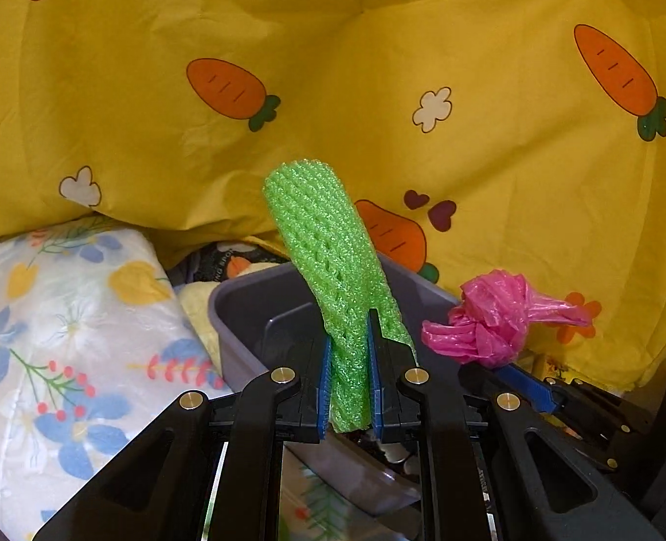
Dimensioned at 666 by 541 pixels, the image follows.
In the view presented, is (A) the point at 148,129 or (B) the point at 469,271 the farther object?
(B) the point at 469,271

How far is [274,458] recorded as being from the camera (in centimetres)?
5.7

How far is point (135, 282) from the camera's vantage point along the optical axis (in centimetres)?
28.3

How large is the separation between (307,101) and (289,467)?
491mm

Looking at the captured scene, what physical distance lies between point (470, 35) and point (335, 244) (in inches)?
14.63

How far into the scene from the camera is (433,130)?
34.6 centimetres

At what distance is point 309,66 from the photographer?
0.391 meters

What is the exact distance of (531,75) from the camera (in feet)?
0.800

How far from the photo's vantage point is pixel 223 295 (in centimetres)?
23.2

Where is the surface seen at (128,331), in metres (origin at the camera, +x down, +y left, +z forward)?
(0.064, 0.201, 0.240)

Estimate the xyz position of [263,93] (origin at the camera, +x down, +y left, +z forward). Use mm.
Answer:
(-267, 110, 391)

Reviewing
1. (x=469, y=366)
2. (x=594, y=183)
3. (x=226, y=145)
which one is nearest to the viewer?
(x=469, y=366)

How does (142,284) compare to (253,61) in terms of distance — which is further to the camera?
(253,61)

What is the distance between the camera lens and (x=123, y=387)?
19.9 centimetres

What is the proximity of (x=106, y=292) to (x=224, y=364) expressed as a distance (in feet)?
0.534

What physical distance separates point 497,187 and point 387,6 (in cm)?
32.7

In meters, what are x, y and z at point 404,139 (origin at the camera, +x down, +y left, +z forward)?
(-0.182, -0.098, 0.380)

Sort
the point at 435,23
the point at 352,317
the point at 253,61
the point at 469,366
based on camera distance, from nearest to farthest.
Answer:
the point at 352,317
the point at 469,366
the point at 435,23
the point at 253,61

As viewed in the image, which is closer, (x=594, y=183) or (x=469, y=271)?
(x=594, y=183)

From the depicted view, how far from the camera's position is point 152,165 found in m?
0.346

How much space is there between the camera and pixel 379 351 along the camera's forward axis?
0.093 metres

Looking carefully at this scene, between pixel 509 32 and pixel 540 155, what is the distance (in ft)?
0.555

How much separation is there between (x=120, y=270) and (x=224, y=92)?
283 millimetres
